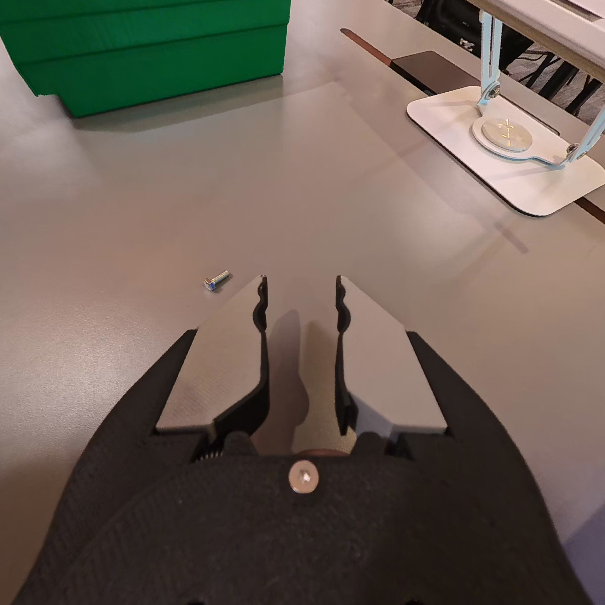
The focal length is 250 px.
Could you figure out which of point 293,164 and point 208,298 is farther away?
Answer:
Point 293,164
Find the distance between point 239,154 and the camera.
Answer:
27.7 centimeters
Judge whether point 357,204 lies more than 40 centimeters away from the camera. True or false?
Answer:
False
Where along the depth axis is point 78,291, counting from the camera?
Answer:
19.3 centimeters
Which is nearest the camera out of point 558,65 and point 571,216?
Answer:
Point 571,216
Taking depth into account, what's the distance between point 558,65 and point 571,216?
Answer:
307.9 centimeters
